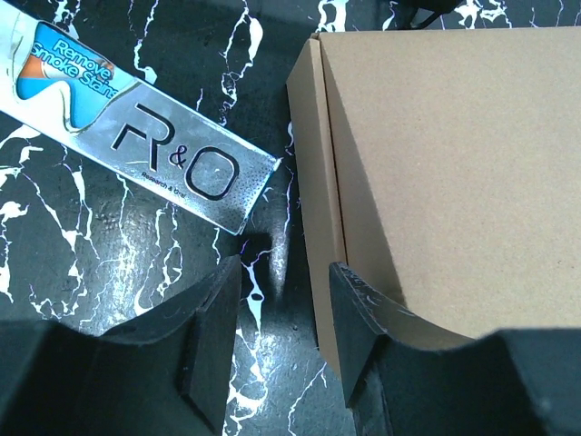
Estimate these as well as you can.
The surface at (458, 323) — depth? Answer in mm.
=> The camera sees the surface at (458, 323) at a depth of 134 mm.
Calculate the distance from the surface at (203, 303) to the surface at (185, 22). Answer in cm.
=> The segment joining the surface at (203, 303) and the surface at (185, 22) has a length of 19.4 cm.
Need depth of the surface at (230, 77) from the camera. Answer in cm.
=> The range from the camera to the surface at (230, 77) is 22.1 cm.
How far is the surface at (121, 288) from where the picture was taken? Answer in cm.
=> The surface at (121, 288) is at a depth of 21.1 cm.
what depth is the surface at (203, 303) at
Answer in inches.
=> The surface at (203, 303) has a depth from the camera of 3.6 in.
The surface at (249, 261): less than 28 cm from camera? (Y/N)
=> Y.
